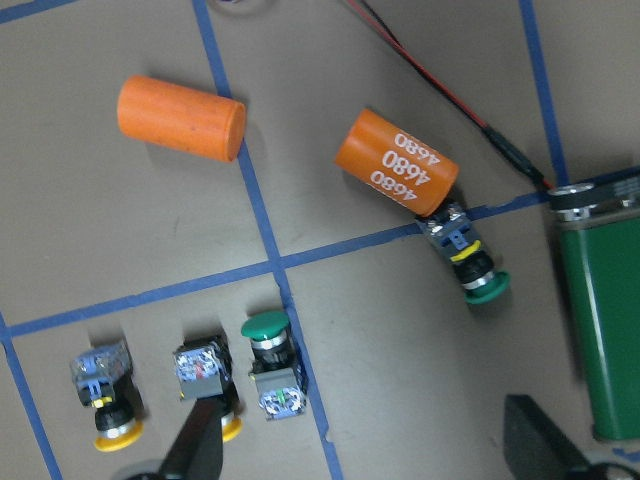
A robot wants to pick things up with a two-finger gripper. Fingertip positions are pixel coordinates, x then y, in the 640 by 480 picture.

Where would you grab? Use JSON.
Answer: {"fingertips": [[400, 228], [468, 164]]}

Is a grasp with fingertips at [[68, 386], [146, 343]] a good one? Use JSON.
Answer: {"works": true}

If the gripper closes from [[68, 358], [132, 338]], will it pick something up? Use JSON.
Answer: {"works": true}

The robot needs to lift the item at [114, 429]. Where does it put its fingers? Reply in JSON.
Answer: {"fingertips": [[67, 361], [154, 401]]}

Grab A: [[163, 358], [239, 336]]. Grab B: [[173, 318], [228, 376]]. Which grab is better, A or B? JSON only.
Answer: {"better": "A", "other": "finger_hits_object"}

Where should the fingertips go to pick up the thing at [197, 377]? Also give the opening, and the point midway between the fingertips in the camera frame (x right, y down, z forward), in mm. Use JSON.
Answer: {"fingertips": [[169, 363], [249, 389]], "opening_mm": 70, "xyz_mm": [-94, 113, 388]}

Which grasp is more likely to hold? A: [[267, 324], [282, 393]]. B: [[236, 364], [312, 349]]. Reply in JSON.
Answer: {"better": "B", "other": "too_narrow"}

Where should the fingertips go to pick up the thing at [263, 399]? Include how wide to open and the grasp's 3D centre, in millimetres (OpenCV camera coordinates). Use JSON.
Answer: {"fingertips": [[239, 367], [310, 352]], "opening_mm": 61, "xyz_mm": [-40, 98, 384]}

